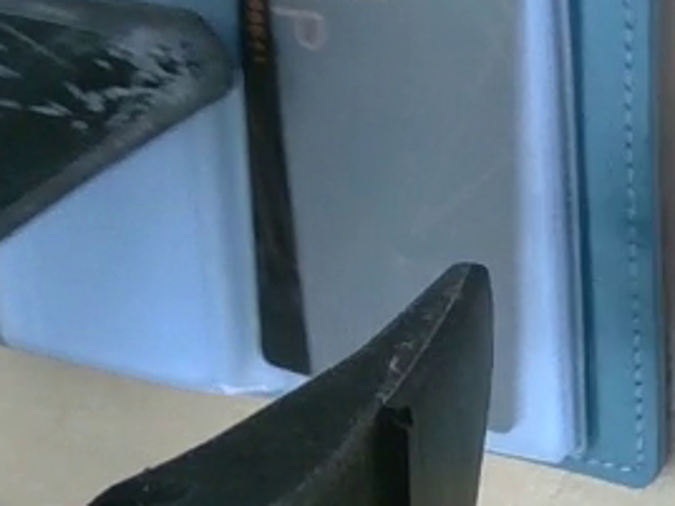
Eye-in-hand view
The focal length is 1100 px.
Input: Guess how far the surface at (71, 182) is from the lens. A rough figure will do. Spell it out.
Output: Eighteen centimetres.
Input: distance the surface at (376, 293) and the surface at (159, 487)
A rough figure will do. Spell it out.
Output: Eleven centimetres.
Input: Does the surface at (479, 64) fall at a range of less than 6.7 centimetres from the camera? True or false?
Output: False.
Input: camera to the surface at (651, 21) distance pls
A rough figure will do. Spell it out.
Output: Fifteen centimetres.
